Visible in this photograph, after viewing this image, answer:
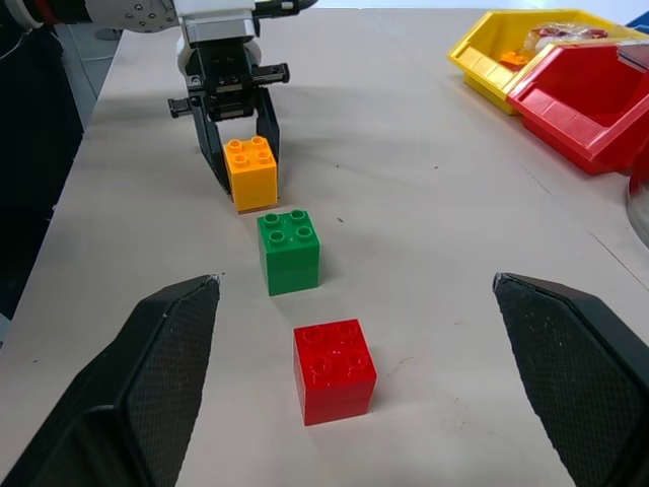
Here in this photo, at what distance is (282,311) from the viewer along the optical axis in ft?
0.75

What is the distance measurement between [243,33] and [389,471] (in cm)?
24.9

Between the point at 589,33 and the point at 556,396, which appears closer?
the point at 556,396

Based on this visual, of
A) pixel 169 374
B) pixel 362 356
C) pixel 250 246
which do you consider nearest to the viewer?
pixel 169 374

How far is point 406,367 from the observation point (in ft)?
0.68

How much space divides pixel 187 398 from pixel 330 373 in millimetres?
97

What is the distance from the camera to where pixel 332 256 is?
0.863 feet

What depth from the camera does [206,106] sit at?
29.0cm

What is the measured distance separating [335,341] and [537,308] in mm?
106

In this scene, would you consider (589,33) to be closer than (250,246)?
No

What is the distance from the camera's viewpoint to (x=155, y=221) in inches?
10.89

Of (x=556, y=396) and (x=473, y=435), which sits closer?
(x=556, y=396)

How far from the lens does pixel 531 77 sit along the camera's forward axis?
0.40m

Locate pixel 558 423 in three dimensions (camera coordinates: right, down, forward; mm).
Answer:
(45, 34, 76)

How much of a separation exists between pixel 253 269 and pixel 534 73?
13.74 inches

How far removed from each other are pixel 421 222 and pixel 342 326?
13.9 centimetres

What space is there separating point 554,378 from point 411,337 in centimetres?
14.7

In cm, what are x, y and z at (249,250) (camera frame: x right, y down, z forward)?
(-4.6, 0.5, 26.2)

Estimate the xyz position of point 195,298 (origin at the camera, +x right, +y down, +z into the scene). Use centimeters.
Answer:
(-2.6, 1.2, 8.3)

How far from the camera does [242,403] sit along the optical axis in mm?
188

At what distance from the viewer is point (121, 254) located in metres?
0.25

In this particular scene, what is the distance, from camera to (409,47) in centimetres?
57.2

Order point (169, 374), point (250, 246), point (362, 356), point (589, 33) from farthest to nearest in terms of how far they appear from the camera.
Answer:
point (589, 33)
point (250, 246)
point (362, 356)
point (169, 374)
